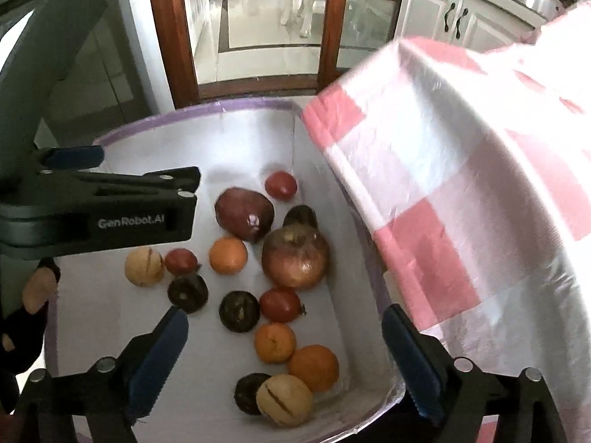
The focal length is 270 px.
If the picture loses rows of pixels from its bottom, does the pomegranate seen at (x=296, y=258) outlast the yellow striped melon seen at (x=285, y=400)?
yes
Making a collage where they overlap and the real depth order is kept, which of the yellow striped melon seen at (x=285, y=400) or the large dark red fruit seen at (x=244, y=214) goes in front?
the yellow striped melon
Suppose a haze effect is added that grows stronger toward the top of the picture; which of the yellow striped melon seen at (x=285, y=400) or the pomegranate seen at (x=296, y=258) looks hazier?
the pomegranate
